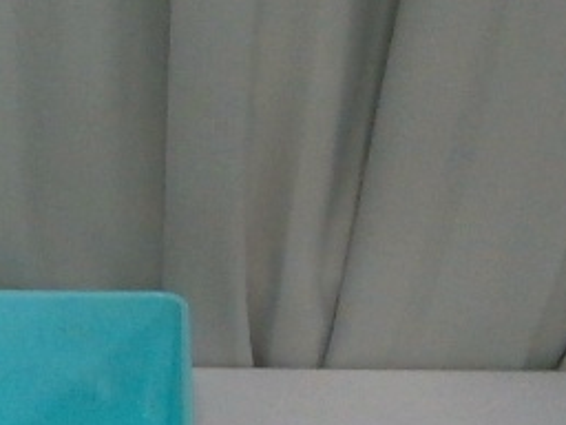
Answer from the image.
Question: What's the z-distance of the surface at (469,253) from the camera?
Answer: 53.1 cm or so.

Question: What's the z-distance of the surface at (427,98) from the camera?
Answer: 47.6 cm or so.

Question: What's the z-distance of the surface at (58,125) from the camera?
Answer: 45.7 cm or so.

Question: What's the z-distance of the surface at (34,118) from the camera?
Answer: 45.1 cm or so.

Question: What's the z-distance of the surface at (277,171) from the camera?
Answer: 48.7 cm or so.

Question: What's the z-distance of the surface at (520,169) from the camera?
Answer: 50.4 cm or so.

